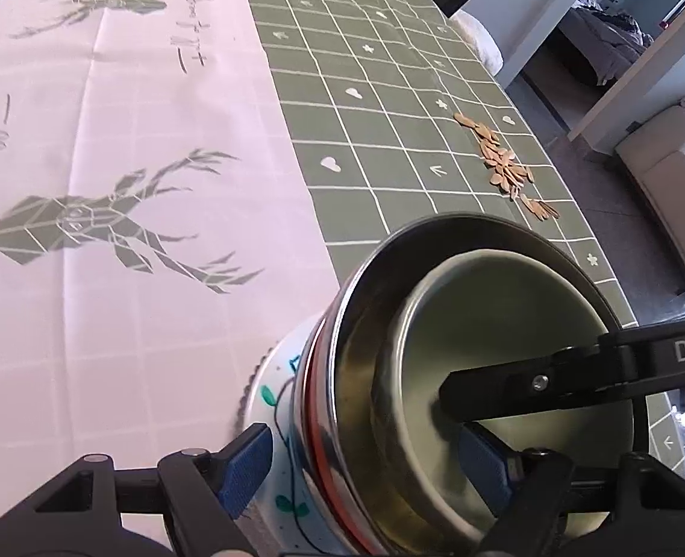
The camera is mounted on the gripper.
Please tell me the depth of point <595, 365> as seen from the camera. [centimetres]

Approx. 10.6 cm.

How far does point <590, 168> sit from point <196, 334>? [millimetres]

Approx. 2568 mm.

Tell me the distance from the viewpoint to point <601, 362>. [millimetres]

Approx. 105 mm.

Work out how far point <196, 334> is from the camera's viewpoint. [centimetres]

Approx. 22.1 cm.

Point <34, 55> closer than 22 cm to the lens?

No.

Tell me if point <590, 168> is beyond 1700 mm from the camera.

Yes.

